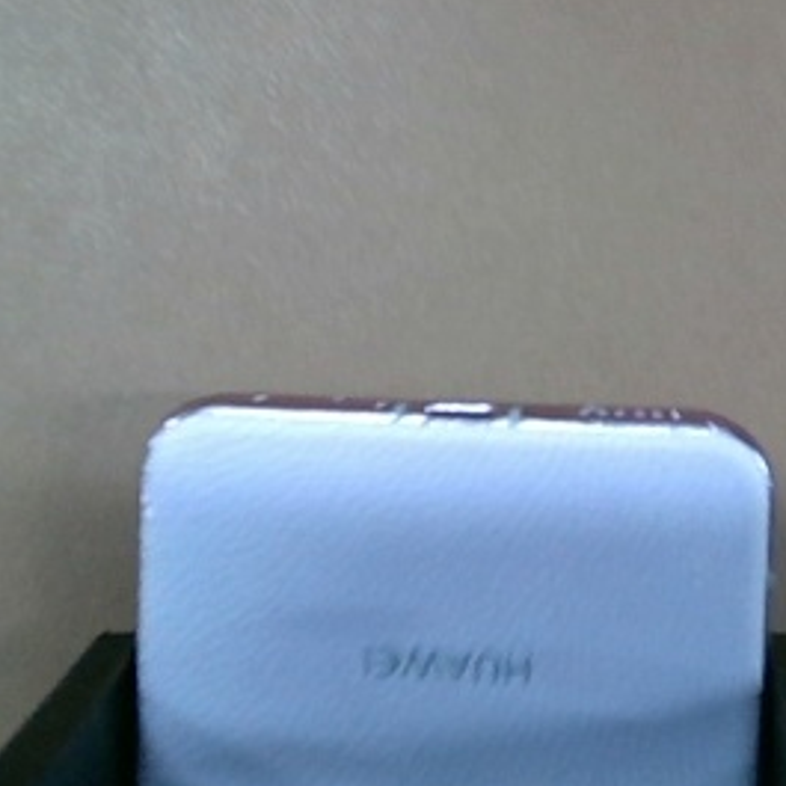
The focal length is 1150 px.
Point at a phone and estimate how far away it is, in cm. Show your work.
Location: (449, 639)
Opposite edges: (142, 664), (761, 677)
Size in the image = √((761 - 142)² + (677 - 664)²) = 619 px
Physical size ≈ 7.1 cm
Depth = focal length · physical size / size in the image = 1150 · 7.1 / 619 = 13.2 cm
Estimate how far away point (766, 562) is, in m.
0.13
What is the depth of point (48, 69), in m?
0.16
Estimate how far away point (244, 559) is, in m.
0.13
